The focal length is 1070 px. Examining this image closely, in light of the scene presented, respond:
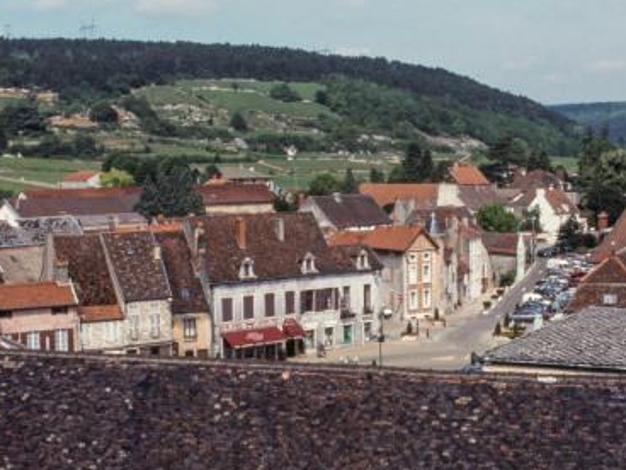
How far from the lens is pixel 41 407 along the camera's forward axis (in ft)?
79.1

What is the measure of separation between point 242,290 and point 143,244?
794 cm

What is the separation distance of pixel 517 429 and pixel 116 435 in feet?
28.2

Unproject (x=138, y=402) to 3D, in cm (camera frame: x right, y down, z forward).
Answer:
(-388, 373, 2359)

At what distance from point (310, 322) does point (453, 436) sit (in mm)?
57226

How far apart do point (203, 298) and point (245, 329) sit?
4304mm

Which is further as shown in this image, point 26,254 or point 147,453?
point 26,254

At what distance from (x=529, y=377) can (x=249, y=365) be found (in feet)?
20.2

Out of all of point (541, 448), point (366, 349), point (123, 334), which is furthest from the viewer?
point (366, 349)

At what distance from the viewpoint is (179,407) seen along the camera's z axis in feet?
76.2

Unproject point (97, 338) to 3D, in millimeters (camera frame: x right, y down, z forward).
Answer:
(-13043, 6250, 64468)

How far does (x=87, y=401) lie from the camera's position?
23978 mm

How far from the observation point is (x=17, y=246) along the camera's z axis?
247 ft

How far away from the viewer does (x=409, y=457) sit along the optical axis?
20.9 meters

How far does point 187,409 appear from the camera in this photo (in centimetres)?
2311

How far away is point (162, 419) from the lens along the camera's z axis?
907 inches

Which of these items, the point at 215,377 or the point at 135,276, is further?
the point at 135,276

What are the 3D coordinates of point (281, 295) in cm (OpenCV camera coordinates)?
(-225, 433, 7608)

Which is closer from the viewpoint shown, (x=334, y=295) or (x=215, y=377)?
(x=215, y=377)

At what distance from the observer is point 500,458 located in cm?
2028

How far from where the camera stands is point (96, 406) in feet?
78.1

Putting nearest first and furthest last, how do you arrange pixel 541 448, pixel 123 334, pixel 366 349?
pixel 541 448
pixel 123 334
pixel 366 349

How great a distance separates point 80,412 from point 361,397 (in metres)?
6.41
